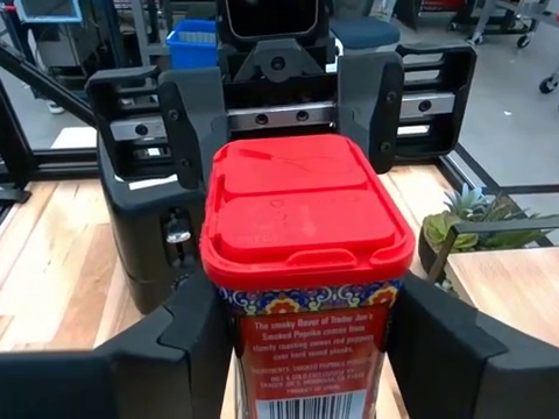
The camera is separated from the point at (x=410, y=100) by 17.7 cm.
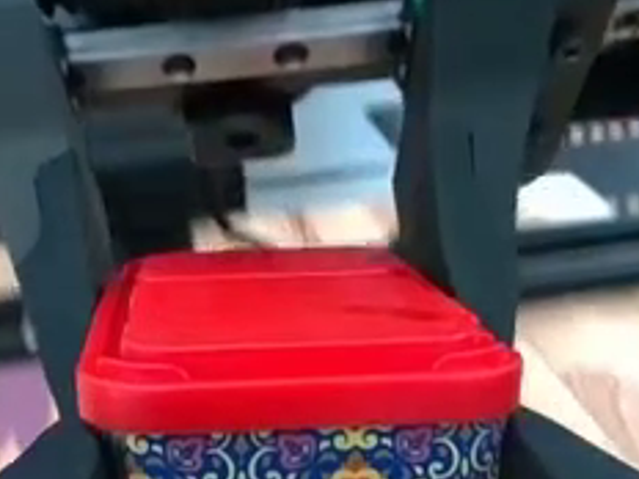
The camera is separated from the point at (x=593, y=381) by 52.1 cm.
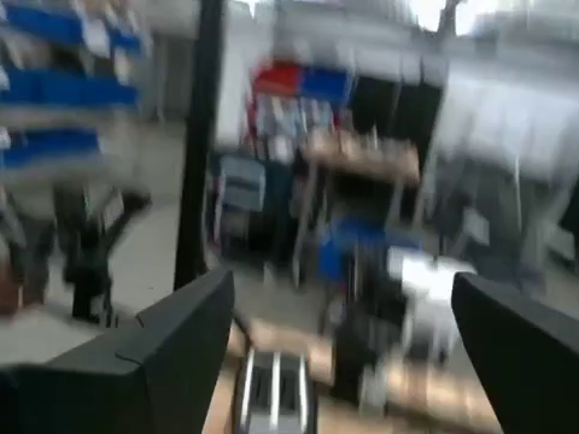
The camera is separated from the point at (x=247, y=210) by 275.7 cm.
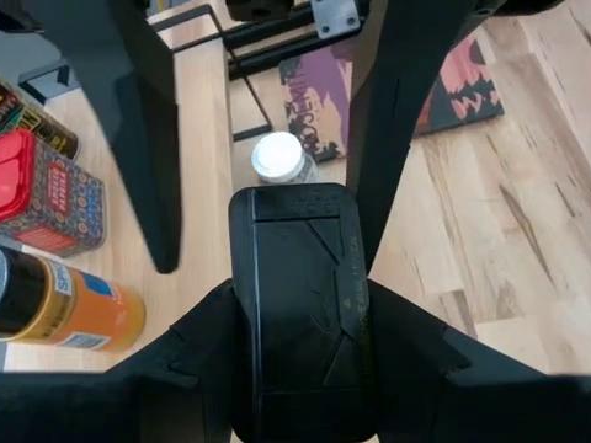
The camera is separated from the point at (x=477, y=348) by 6.8 cm.
